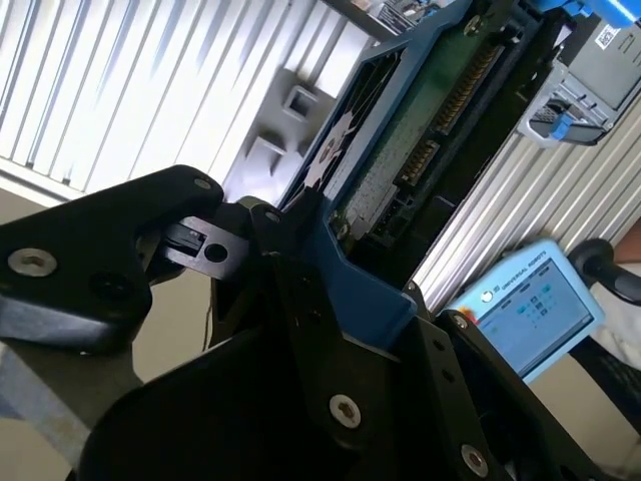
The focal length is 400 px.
| larger camera distance the spot at (356,286) or the spot at (594,267) | The spot at (594,267) |
| distant one of the spot at (119,205), the spot at (95,318) | The spot at (119,205) |
| more remote of the spot at (586,164) and the spot at (65,219) | The spot at (586,164) |
| the spot at (628,288) distance to camera | 0.54 m |
| measured distance the spot at (594,267) to the spot at (586,164) | 0.16 m |
| the spot at (65,219)–the spot at (628,288) distance | 0.67 m |
